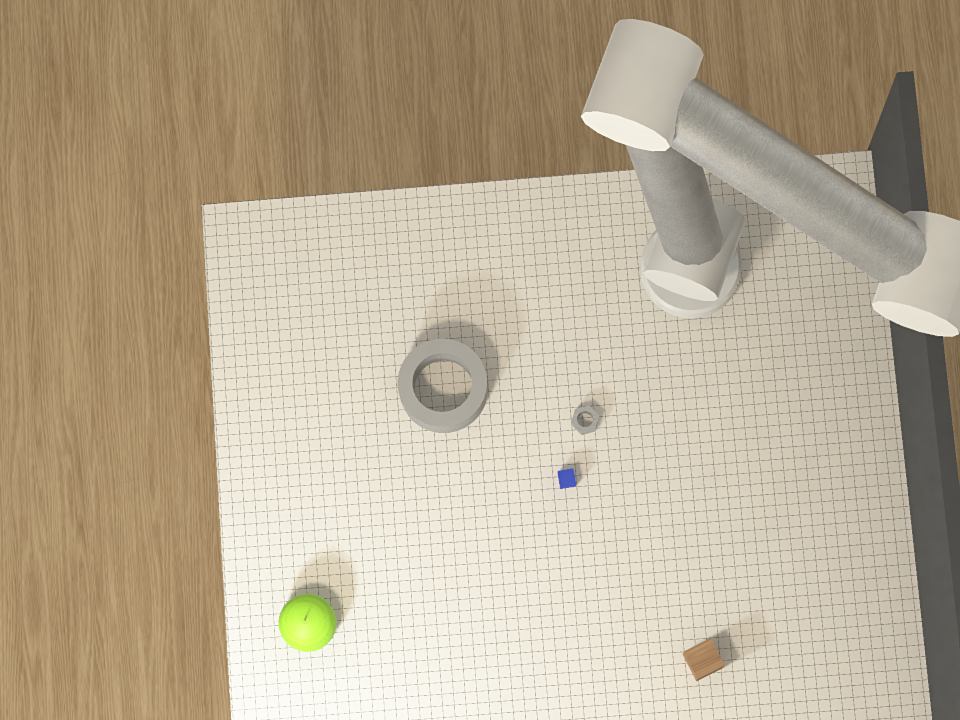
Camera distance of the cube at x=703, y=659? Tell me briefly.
The camera is separated from the cube at x=703, y=659 by 3.55 m.

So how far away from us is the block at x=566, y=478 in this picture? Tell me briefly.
The block at x=566, y=478 has a depth from the camera of 3.62 m.

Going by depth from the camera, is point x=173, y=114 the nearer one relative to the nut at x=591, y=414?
no

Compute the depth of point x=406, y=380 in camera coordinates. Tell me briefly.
Point x=406, y=380 sits 3.63 m from the camera.

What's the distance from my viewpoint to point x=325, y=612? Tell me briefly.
Looking through the camera, point x=325, y=612 is about 3.56 m away.

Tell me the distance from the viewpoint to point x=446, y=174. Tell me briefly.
Point x=446, y=174 is at a depth of 4.62 m.

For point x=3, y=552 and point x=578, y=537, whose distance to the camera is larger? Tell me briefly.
Between point x=3, y=552 and point x=578, y=537, the greater distance from the camera belongs to point x=3, y=552.

